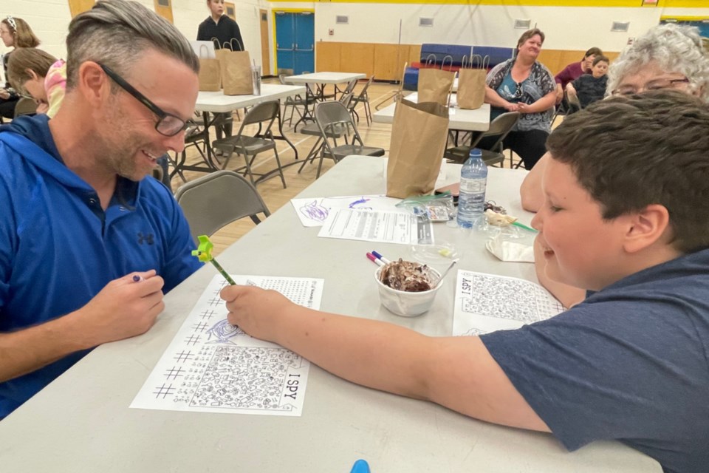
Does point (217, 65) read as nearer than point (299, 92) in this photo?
Yes

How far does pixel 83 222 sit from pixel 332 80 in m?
5.06

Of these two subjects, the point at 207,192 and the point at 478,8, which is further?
the point at 478,8

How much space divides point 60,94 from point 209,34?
497cm

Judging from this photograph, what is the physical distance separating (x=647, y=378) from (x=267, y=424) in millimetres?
499

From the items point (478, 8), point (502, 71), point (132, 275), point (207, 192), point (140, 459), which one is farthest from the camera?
point (478, 8)

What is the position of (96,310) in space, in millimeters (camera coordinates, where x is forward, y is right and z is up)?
(781, -479, -136)

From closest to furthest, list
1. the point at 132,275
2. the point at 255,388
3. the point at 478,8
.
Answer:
the point at 255,388, the point at 132,275, the point at 478,8

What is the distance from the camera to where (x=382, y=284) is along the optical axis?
2.85 feet

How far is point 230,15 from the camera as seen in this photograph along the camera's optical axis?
10531mm

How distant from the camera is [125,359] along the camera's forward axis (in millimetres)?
732

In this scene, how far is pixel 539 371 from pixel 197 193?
122 centimetres

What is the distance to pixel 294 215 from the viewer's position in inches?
54.6

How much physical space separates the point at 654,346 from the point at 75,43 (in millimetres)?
1164

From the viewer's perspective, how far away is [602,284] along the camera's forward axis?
70 cm

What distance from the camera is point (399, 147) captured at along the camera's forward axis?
157 centimetres

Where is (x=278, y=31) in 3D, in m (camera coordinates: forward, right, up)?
(12.93, -2.35, 6.30)

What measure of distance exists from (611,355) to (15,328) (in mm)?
1128

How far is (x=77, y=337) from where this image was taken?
0.78m

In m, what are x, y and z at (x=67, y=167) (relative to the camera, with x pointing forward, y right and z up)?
(0.93, -0.63, 0.15)

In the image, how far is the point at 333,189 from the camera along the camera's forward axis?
5.46 ft

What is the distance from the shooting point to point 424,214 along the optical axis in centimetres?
142

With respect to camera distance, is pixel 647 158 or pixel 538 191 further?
pixel 538 191
